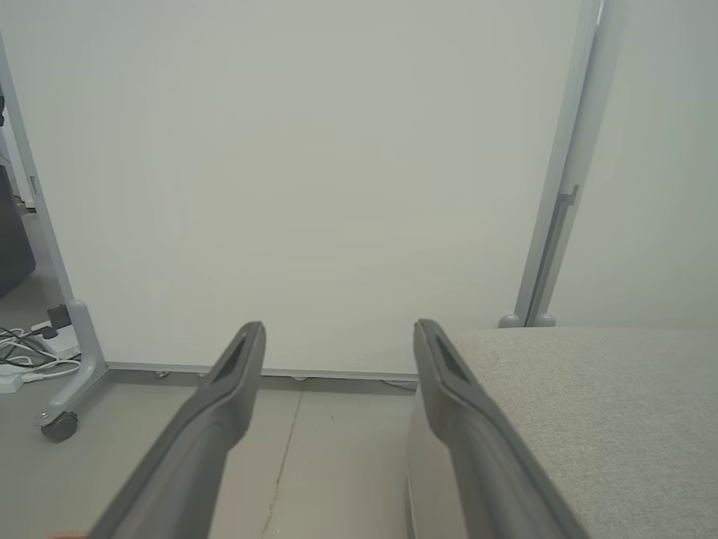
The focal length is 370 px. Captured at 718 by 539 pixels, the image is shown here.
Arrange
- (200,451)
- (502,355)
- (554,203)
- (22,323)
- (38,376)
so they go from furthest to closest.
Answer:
(22,323)
(38,376)
(554,203)
(502,355)
(200,451)

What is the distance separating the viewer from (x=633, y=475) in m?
0.278

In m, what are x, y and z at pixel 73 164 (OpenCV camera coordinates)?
(-0.521, -0.192, 0.633)

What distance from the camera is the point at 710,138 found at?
0.648m

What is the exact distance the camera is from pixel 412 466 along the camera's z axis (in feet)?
1.698

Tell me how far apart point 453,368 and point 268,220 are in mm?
639

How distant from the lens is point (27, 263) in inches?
57.57

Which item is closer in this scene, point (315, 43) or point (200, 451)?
point (200, 451)

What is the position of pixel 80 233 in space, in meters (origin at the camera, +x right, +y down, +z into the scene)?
(-0.548, -0.071, 0.685)

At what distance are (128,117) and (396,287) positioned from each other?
1.893 ft

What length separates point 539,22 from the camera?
579 millimetres

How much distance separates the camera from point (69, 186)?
648mm

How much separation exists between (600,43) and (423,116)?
0.292m

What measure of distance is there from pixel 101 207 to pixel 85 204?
0.030 meters

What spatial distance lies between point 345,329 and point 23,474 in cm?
64.8

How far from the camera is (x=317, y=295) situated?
759 millimetres

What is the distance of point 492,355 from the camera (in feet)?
1.457

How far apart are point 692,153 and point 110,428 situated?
47.50 inches

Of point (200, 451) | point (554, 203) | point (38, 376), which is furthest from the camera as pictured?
point (38, 376)

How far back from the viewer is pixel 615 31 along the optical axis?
0.588 metres

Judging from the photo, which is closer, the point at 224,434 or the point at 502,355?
the point at 224,434

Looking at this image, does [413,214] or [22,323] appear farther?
[22,323]

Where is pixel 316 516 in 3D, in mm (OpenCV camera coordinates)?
(-68, 393, 585)
